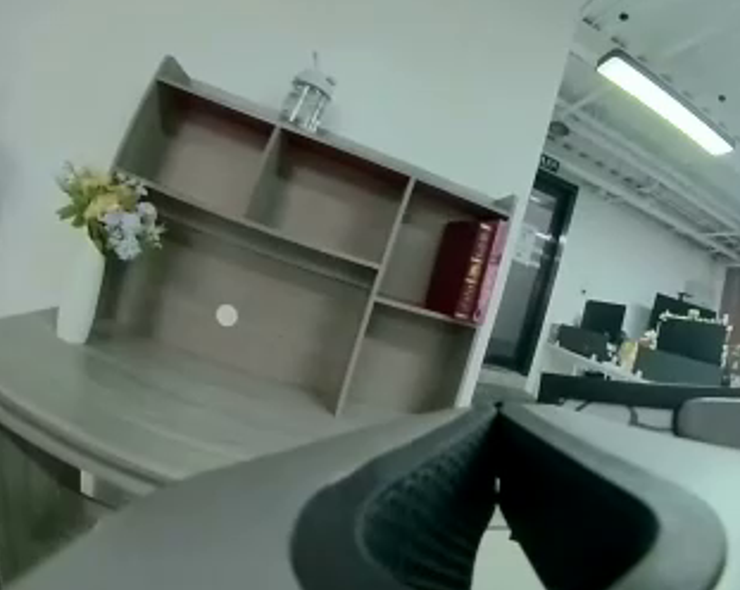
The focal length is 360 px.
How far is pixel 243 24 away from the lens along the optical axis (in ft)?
2.668

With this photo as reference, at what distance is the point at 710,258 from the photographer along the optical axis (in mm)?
3714

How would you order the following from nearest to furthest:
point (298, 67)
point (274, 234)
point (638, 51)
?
point (274, 234) < point (298, 67) < point (638, 51)

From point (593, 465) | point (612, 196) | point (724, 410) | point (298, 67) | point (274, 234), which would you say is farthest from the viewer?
point (612, 196)

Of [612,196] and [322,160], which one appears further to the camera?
[612,196]

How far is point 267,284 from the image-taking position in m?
0.894

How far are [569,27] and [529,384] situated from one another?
3.656m

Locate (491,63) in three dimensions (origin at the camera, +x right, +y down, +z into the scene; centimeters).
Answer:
(32.0, -67.7, 86.8)

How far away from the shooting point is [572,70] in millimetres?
1950

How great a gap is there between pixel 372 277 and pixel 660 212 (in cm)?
428.9

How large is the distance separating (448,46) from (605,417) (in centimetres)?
102.8

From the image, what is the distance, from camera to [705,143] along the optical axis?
151.6 centimetres

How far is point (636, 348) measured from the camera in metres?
2.528

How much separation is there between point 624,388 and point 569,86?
113.34 inches

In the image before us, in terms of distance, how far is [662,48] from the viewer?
1.412 metres

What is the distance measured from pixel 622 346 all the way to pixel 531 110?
277.8 centimetres

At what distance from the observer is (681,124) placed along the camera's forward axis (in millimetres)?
1480

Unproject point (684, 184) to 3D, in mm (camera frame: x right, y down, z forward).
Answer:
(3138, -1051, 2605)

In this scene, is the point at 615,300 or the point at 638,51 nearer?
the point at 638,51

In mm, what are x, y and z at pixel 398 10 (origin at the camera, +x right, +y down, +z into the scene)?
(31, -790, 833)

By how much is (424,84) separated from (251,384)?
2.822ft

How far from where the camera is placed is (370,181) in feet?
2.912

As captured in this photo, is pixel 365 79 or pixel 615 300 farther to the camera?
pixel 615 300
